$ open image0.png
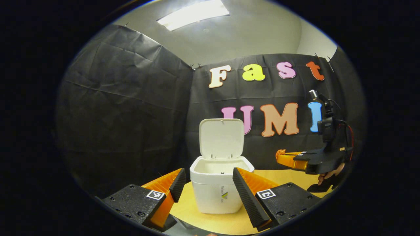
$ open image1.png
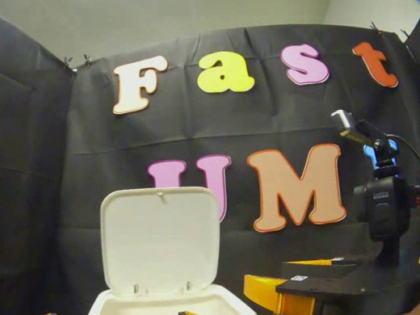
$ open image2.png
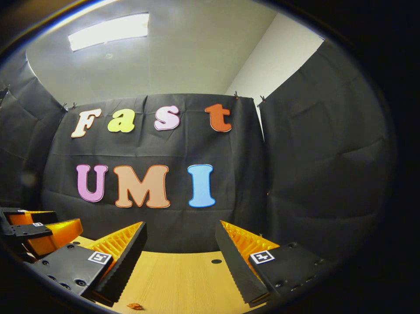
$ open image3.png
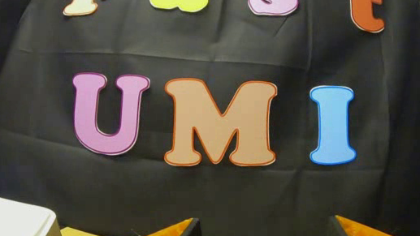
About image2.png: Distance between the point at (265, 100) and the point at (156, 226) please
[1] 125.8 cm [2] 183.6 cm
[1]
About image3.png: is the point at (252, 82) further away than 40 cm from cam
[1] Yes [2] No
[1]
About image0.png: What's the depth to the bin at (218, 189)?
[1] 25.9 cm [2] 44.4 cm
[1]
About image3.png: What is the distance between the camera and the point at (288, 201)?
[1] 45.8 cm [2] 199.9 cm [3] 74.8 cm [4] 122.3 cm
[3]
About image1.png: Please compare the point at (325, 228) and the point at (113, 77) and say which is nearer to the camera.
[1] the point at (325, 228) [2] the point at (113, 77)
[1]
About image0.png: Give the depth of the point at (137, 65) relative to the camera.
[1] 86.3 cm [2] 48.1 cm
[2]
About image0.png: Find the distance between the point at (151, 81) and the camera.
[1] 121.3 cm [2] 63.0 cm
[2]
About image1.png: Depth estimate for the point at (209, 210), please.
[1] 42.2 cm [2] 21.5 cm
[1]
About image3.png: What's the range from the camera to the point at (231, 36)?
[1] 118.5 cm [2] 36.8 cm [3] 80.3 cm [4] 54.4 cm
[3]
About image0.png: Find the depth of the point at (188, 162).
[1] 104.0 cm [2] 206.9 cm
[1]
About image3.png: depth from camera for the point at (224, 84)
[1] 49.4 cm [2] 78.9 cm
[2]
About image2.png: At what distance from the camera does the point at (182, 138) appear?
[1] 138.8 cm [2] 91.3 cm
[2]
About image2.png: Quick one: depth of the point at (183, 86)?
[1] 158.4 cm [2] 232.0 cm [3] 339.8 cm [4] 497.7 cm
[2]
